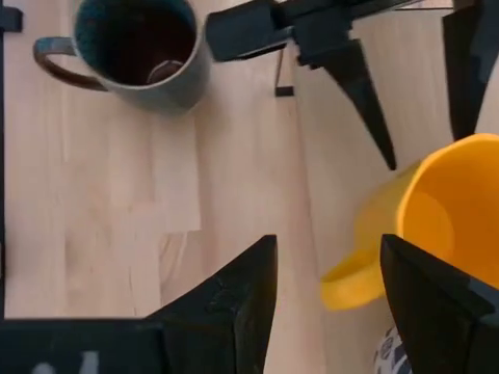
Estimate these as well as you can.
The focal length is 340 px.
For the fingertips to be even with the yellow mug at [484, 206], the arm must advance 8.3 centimetres.
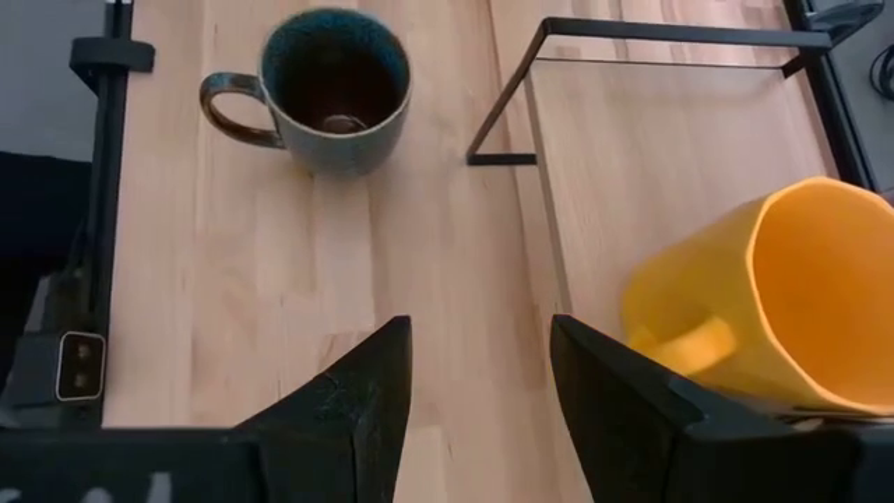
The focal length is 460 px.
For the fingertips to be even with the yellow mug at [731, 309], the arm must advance 5.5 centimetres.
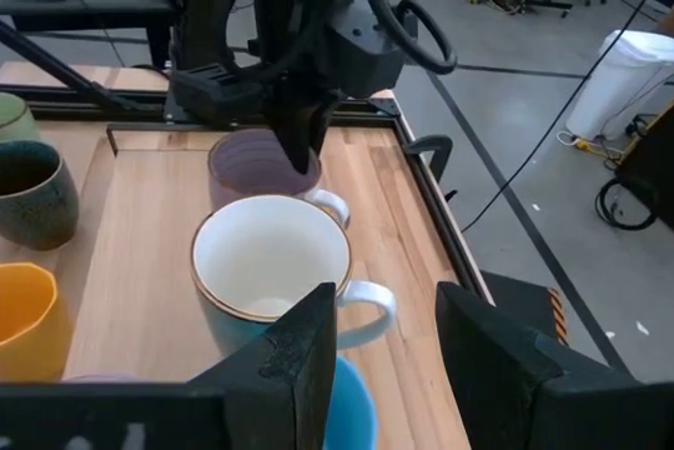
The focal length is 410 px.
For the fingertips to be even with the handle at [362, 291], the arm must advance 12.8 centimetres.
